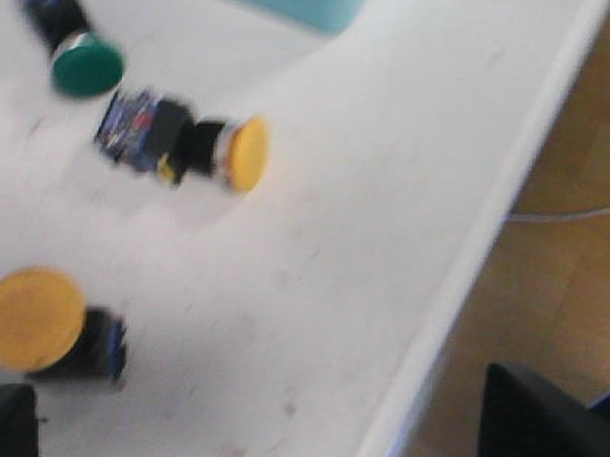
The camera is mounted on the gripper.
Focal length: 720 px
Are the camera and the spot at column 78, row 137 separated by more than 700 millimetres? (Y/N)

N

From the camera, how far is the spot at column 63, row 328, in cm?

23.9 centimetres

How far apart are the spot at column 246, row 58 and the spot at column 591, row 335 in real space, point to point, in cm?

96.0 centimetres

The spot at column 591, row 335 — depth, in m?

1.166 metres

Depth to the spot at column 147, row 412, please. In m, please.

0.316 metres

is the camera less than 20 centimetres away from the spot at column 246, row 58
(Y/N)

N

